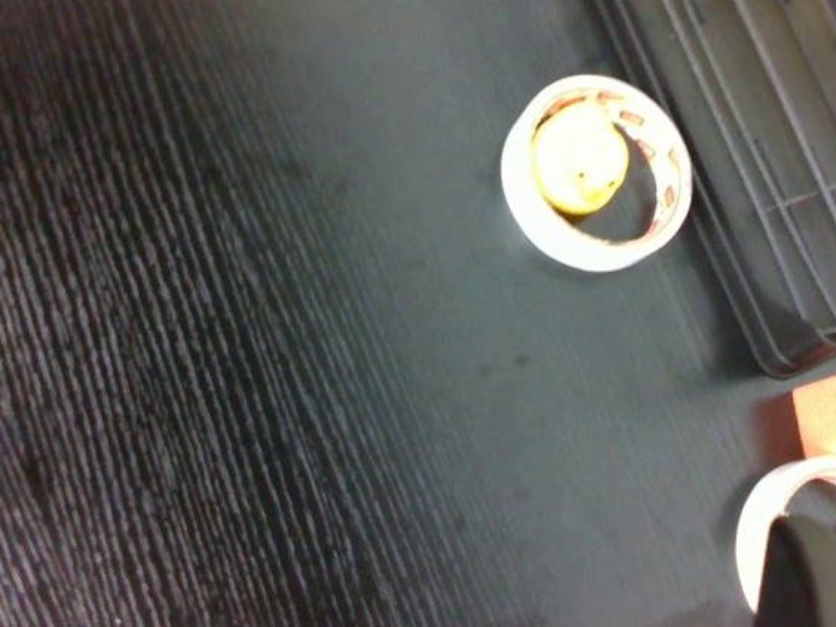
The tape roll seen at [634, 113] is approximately 91 millimetres in width.
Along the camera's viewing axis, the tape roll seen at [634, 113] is 450 millimetres out.
